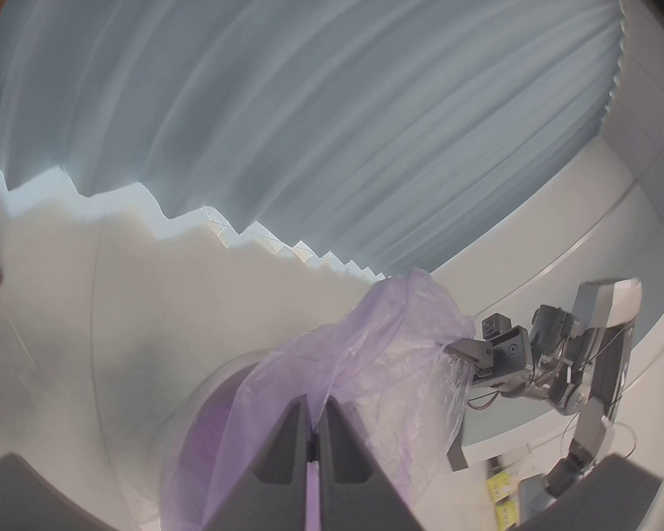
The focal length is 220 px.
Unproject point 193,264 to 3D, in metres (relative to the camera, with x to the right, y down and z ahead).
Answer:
(-0.321, -0.008, 0.448)

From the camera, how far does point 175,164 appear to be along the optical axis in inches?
14.70

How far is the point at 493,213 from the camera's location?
145.8cm

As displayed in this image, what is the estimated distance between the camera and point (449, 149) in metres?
0.72

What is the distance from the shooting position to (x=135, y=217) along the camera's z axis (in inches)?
14.88

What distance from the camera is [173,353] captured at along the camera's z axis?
0.30 metres

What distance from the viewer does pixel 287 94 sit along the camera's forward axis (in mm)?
400

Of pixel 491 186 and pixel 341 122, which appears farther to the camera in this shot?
pixel 491 186

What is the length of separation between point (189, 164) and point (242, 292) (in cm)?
32.4

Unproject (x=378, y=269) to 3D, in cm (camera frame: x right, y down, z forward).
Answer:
(30.5, 2.3, 141.4)

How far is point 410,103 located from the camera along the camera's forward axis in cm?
51.9

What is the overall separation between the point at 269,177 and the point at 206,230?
0.748ft

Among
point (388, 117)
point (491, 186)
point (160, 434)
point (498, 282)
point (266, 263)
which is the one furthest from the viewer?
point (498, 282)

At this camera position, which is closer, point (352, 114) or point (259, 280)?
point (352, 114)

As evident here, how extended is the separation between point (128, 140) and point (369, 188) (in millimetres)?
692

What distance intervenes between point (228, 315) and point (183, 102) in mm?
457

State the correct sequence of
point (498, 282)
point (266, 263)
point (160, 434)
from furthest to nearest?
point (498, 282) > point (266, 263) > point (160, 434)

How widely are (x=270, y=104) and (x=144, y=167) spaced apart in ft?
1.05

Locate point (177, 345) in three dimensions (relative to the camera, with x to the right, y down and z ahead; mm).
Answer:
(-273, 140, 313)

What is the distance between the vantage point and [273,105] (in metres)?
0.41

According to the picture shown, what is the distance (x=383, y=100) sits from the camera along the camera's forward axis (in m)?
0.50

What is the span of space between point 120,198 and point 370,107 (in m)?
0.66

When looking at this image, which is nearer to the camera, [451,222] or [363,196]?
[363,196]
